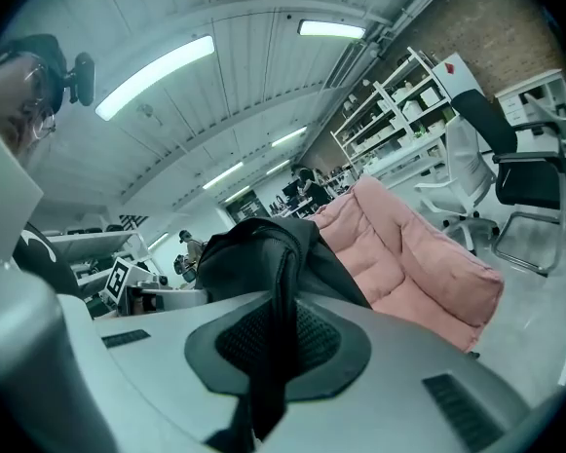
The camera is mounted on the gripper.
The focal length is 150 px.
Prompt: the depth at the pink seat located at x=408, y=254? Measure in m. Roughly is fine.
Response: 0.48

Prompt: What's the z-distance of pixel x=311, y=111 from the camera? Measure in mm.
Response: 3651

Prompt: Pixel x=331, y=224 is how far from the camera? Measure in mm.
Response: 732

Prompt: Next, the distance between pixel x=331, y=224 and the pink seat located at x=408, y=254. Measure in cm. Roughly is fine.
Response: 38

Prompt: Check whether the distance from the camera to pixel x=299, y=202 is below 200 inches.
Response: yes

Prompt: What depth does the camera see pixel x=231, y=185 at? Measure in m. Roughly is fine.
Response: 4.80

